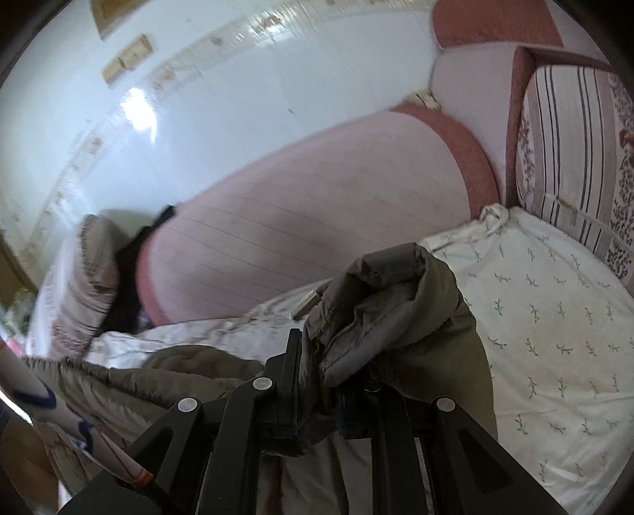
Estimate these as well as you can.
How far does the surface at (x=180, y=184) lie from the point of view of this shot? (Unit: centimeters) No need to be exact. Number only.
58
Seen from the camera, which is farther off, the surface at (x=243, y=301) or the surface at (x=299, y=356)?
surface at (x=243, y=301)
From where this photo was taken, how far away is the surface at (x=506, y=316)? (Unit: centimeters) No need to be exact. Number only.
24
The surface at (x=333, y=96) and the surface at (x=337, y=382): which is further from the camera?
surface at (x=333, y=96)
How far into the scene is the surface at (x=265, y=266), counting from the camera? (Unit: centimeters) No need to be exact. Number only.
41
